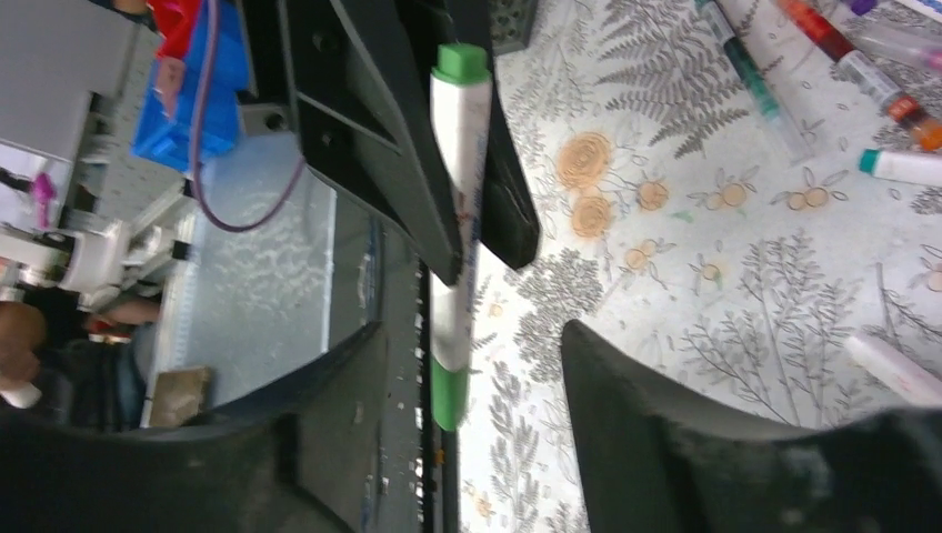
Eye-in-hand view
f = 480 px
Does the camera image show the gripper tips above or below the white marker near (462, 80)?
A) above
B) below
B)

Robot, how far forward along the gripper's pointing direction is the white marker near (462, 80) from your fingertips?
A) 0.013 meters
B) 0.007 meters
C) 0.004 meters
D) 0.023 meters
D)

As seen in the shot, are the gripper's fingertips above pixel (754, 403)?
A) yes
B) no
A)

